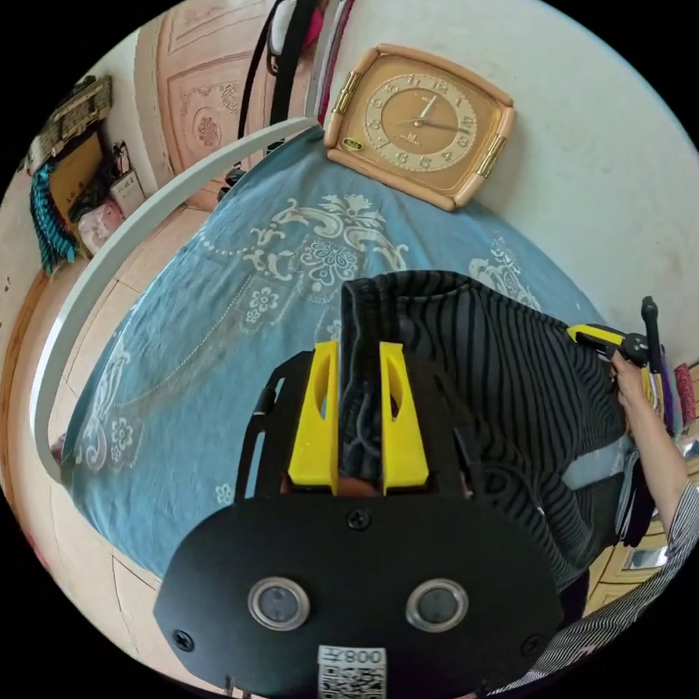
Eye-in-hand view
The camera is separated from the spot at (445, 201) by 16.4 in.
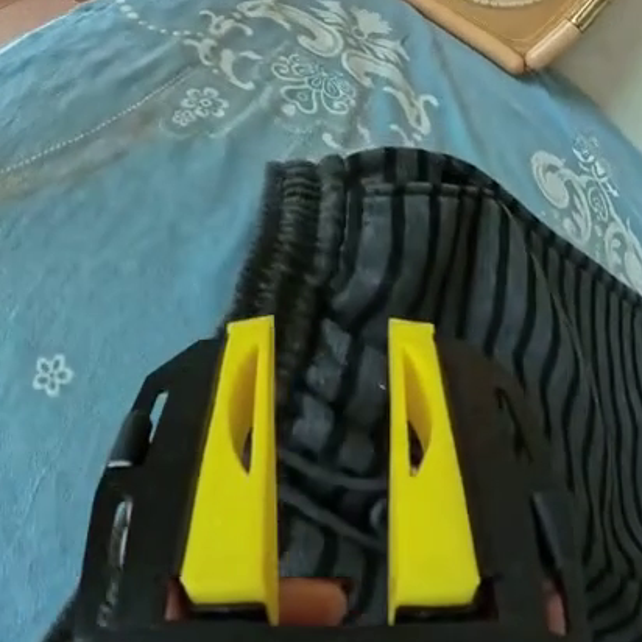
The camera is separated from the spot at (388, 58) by 17.2 in.
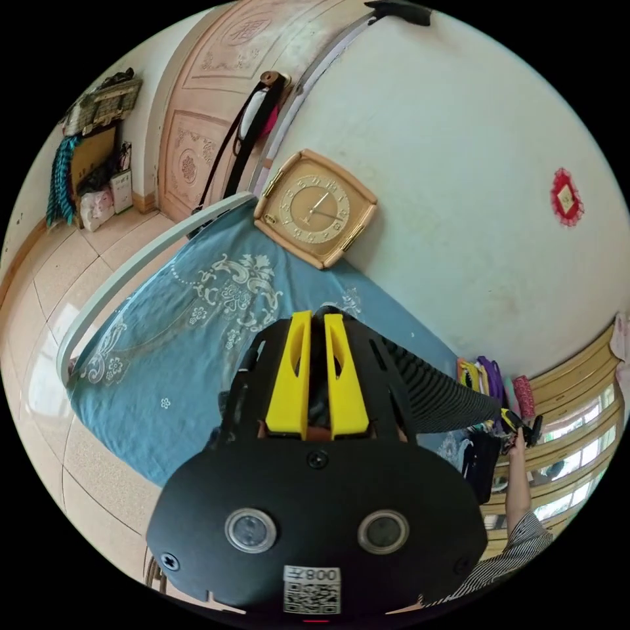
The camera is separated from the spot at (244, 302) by 19.4 in.
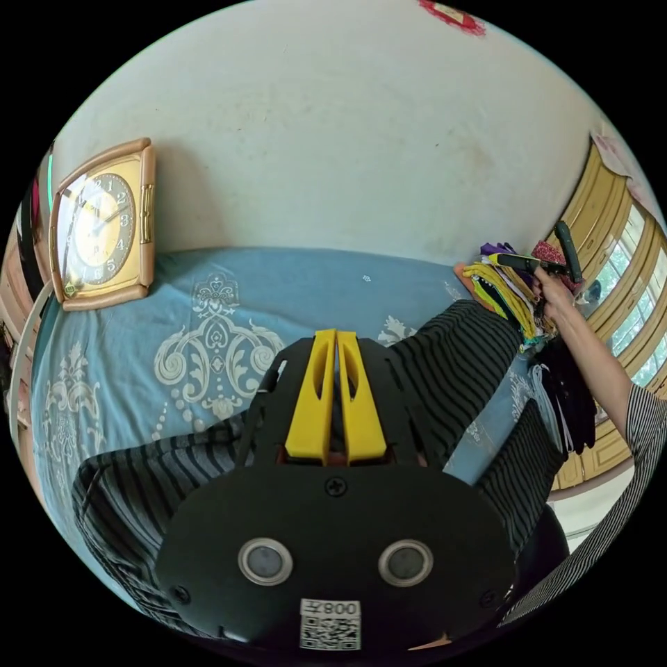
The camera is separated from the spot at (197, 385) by 9.8 in.
